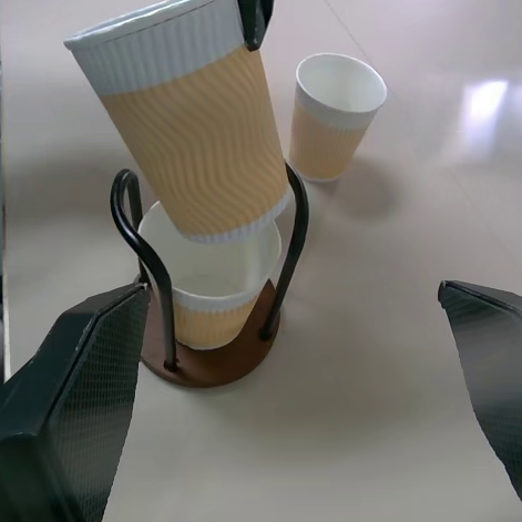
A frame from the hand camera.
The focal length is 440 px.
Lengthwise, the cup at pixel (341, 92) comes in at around 9.9 cm.
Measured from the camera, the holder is 27.8 cm away.
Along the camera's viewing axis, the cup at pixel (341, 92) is 36.0 cm out.
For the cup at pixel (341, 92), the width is 6.0 cm.
